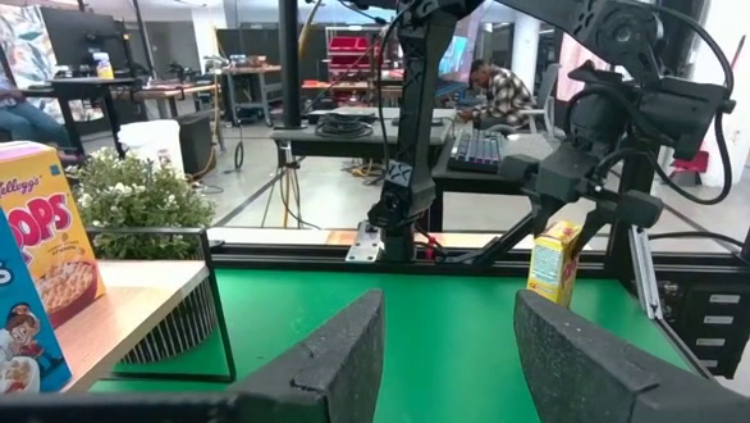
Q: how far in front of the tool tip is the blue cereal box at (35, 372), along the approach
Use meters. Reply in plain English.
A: The axial distance from the jaws to the blue cereal box at (35, 372) is 0.090m.
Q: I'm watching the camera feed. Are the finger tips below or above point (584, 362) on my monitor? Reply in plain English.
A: In the photo, the finger tips are above point (584, 362).
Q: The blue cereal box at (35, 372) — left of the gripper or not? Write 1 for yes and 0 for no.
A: 1
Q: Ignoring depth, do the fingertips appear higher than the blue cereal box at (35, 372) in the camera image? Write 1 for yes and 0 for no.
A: 1.
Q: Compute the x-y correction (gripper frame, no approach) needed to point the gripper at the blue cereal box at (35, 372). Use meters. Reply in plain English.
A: To line the gripper up with the blue cereal box at (35, 372) in its own frame, it should move 0.220m to the left and 0.094m down.
